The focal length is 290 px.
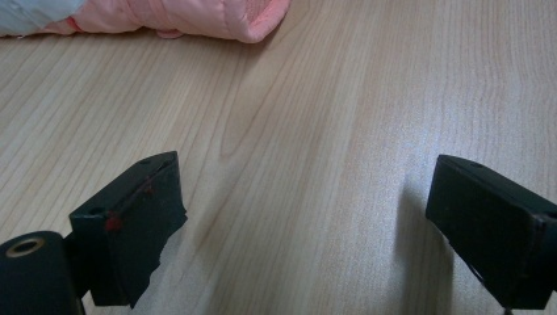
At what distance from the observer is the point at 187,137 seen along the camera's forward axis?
0.123 meters

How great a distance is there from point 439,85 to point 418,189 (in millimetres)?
49

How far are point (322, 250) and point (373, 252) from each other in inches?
0.68

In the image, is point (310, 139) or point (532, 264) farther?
point (310, 139)

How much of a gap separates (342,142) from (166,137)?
75 mm

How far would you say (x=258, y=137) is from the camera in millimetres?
119

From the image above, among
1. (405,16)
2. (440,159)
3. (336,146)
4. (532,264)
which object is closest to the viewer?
(532,264)

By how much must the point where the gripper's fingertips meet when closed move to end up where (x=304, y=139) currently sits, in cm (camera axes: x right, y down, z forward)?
(0.1, -1.5, 0.4)

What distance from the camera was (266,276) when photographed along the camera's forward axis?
0.098 m

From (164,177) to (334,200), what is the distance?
0.195 ft

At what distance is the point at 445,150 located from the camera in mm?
110

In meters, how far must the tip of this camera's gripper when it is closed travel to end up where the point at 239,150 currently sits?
0.028

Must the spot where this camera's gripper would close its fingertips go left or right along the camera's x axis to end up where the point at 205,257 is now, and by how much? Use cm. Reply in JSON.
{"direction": "left", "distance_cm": 3.6}

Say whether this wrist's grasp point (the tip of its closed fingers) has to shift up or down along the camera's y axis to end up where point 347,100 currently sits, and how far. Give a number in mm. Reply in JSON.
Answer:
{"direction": "up", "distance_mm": 32}

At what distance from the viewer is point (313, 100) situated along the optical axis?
4.89 inches

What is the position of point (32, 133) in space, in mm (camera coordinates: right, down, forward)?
(-115, -12, 132)

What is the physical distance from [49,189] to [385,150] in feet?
0.459

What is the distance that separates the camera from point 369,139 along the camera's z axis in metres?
0.114

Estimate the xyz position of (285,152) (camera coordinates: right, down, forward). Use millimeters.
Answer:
(3, -2, 115)

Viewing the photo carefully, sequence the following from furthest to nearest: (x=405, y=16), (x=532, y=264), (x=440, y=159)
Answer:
(x=405, y=16) → (x=440, y=159) → (x=532, y=264)

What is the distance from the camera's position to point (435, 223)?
0.095 metres

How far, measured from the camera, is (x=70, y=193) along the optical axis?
0.385 ft

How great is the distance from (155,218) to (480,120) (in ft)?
0.406

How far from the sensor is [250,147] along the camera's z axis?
11.8 centimetres

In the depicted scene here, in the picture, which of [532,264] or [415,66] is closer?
[532,264]

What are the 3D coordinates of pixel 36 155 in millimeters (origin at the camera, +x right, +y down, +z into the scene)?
(-109, -1, 127)

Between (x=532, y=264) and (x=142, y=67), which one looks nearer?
(x=532, y=264)
